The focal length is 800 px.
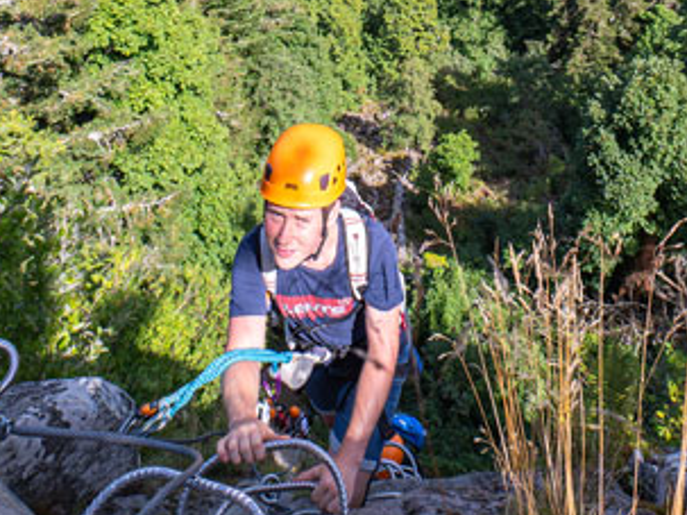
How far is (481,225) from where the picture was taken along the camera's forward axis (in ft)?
147

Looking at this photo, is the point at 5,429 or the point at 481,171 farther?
the point at 481,171

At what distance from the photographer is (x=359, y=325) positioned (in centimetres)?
450

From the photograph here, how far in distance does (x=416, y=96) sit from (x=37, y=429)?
50.8m

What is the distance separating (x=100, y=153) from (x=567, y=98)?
120 ft

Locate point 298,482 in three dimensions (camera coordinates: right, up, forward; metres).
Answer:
(-0.22, -1.09, 3.77)

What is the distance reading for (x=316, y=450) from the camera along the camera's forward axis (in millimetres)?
3442

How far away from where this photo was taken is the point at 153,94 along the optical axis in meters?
27.3

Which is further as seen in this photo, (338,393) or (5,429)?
(338,393)

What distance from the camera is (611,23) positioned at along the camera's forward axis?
2286 inches

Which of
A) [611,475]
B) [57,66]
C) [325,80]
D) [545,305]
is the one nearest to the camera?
[545,305]

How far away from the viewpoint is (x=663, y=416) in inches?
425

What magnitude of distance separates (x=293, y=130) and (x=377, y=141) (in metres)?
49.9

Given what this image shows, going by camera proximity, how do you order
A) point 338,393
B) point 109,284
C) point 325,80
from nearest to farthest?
point 338,393, point 109,284, point 325,80

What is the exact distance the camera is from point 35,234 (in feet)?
24.4

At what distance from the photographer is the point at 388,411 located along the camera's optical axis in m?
4.79

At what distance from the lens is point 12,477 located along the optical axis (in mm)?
4445

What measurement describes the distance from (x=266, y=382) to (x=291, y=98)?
3526 centimetres

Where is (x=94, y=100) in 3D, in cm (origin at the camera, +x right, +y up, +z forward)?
(-769, 476, 2461)

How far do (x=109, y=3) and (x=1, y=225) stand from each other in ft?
72.8

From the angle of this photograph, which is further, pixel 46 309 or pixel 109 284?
pixel 109 284

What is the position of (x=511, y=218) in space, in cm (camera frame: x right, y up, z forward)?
(890, 196, 4363)

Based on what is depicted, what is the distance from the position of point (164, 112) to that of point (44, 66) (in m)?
5.30
